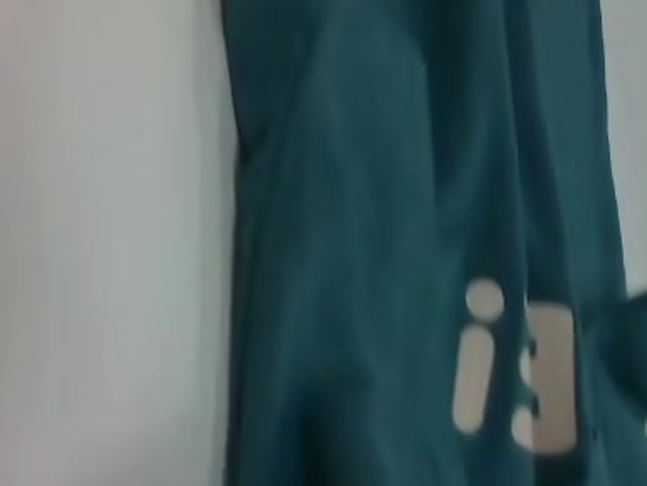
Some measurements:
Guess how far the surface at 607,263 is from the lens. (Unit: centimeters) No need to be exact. The surface at 607,263 sits about 58 cm away.
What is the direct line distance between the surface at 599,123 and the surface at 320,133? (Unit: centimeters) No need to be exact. roughly 43 cm
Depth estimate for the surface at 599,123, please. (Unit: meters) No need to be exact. The camera is 0.62 m from the surface at 599,123.
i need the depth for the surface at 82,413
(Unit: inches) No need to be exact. 7 in.
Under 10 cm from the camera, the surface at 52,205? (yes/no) No.
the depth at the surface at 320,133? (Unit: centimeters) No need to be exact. Approximately 24 cm.
